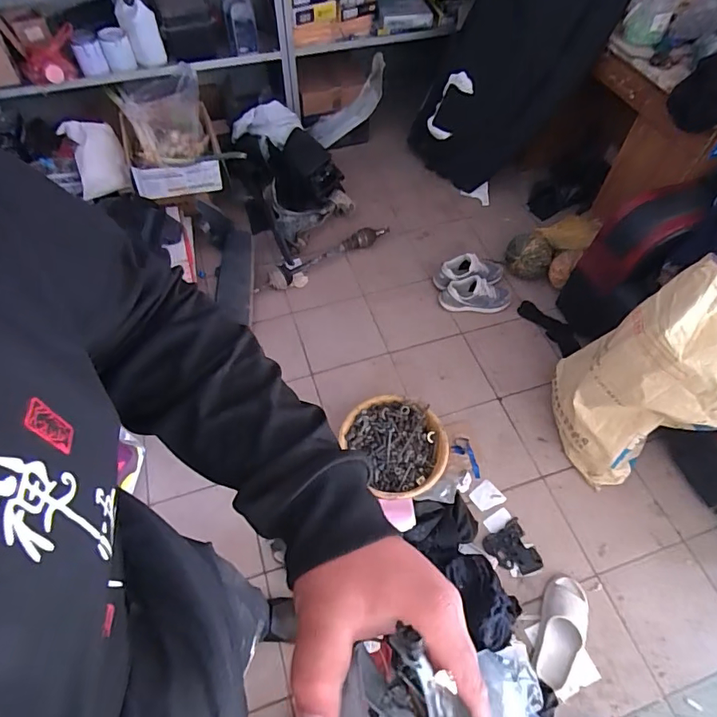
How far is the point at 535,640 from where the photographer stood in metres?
1.235

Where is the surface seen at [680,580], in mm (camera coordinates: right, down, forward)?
(921, 636, 1336)

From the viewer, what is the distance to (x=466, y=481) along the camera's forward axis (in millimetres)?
1473

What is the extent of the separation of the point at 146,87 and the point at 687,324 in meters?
1.920

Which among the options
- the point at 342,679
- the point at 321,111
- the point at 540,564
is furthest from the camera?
the point at 321,111

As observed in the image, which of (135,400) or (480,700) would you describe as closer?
(480,700)

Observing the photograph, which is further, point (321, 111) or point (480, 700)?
point (321, 111)

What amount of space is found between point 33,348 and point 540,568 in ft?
4.722

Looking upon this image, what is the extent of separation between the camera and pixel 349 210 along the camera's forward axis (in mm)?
2076

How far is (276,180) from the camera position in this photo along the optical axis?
2.044 meters

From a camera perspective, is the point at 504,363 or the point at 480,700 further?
the point at 504,363

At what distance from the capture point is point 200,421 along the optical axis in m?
0.323

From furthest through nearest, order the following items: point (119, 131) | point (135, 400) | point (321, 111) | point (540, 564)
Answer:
point (321, 111)
point (119, 131)
point (540, 564)
point (135, 400)

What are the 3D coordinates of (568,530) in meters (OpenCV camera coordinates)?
(0.626, 0.514, 1.395)

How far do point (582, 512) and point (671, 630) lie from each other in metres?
0.354

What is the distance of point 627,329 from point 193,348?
1.228m

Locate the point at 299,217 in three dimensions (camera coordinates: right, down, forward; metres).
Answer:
(-0.247, -0.585, 1.940)

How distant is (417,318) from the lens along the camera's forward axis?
181.4 centimetres

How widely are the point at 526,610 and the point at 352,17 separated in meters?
2.240

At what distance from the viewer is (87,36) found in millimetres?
1681

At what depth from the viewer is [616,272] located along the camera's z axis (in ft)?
5.305

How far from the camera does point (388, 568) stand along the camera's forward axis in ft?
0.925

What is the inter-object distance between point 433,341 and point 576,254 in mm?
636
